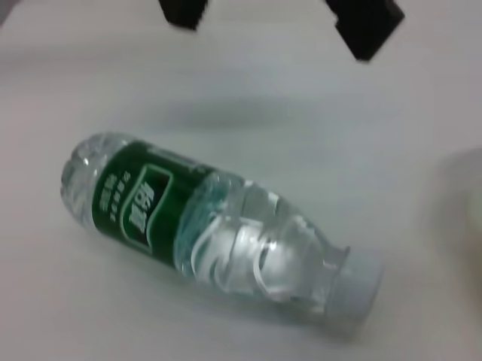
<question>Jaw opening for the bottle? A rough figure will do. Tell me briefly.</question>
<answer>Just about 6 cm.</answer>
